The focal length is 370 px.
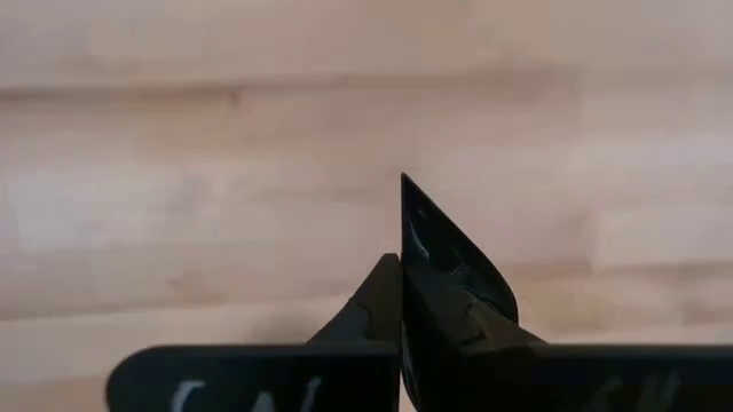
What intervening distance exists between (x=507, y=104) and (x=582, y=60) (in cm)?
5.3

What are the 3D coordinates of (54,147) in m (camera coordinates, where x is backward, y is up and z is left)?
(-0.214, 0.037, 0.184)

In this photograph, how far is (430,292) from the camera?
0.079m

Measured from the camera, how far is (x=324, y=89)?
217 mm

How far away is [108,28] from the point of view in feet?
0.661

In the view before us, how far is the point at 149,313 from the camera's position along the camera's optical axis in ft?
0.798

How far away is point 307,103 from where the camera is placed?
21.9 cm

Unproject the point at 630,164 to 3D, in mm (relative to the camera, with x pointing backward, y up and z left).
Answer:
(-244, 31, -173)

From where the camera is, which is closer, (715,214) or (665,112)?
(665,112)

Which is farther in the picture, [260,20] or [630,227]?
[630,227]

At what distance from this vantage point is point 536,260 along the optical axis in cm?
25.5

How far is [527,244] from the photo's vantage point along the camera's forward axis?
0.251 m

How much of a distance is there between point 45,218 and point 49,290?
0.048 metres

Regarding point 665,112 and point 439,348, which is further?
point 665,112

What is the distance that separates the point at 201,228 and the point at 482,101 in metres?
0.192

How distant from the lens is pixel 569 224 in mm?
250

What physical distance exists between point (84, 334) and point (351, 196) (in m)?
0.201
